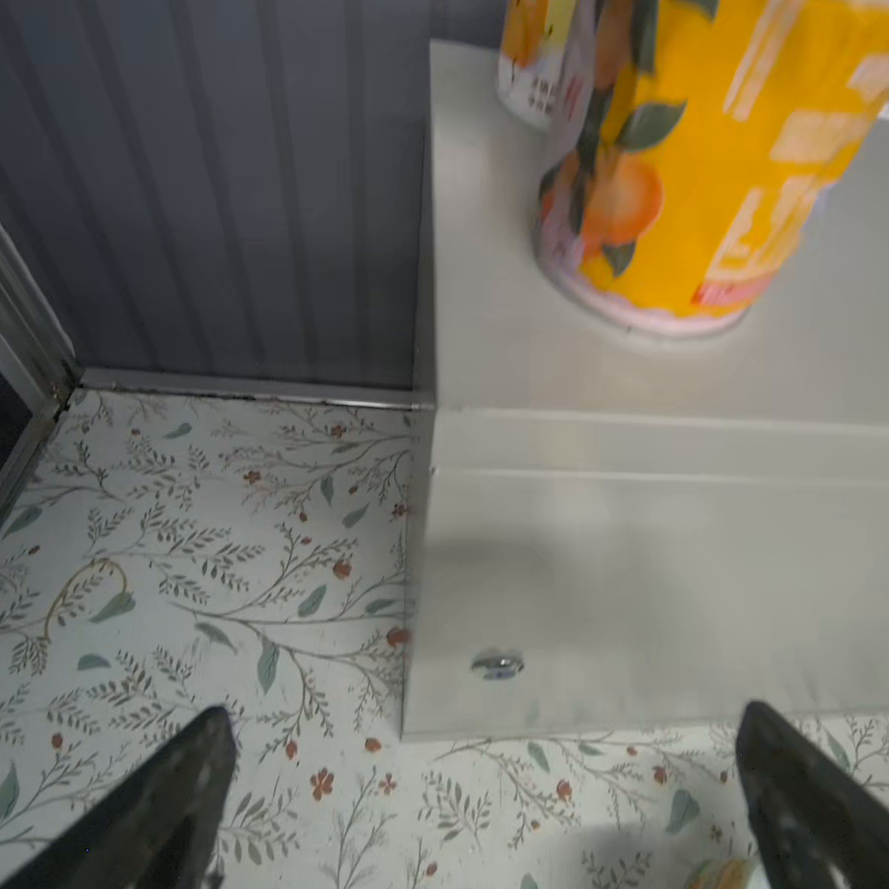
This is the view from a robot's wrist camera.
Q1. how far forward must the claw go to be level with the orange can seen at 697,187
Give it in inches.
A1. 1.9 in.

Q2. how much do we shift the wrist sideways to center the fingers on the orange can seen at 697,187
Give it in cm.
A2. Right 4.3 cm.

